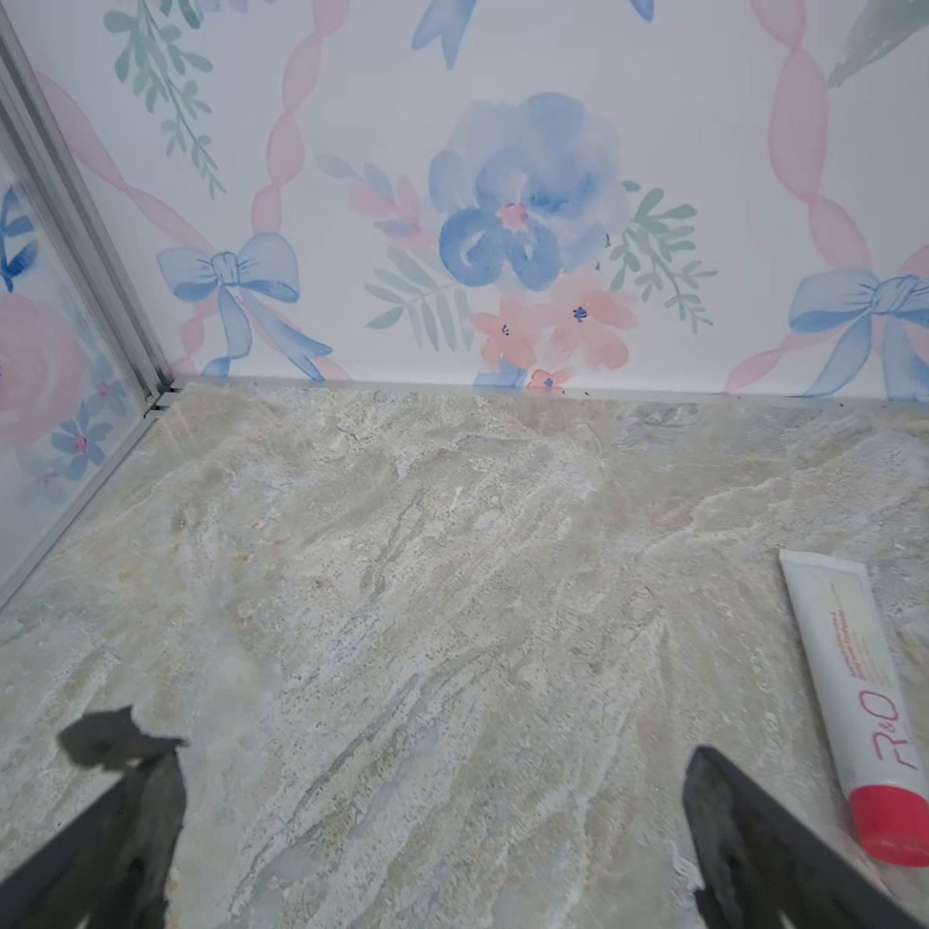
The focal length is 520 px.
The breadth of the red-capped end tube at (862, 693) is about 4 cm.
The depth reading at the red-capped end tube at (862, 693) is 26 cm.
